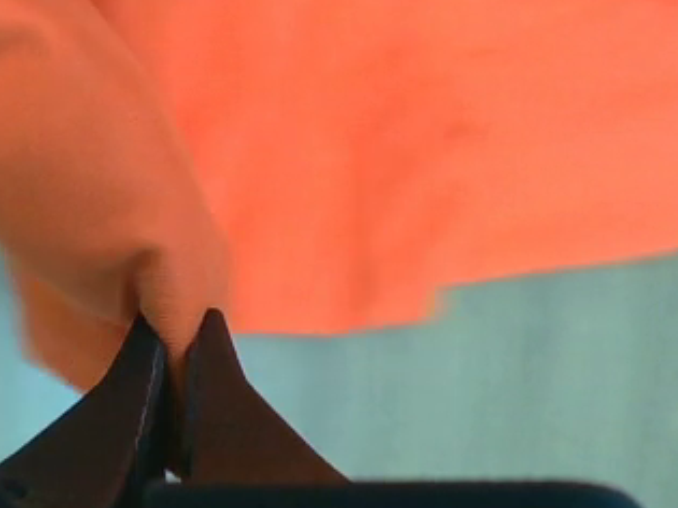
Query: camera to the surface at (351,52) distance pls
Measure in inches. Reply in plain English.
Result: Depth: 9.8 inches.
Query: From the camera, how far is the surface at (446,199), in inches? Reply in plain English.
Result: I'd say 10.4 inches.
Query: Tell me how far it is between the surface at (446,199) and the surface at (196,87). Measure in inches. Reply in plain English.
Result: Close to 3.3 inches.
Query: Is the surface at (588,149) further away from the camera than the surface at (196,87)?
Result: Yes
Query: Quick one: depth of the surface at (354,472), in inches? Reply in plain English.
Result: About 11.1 inches.
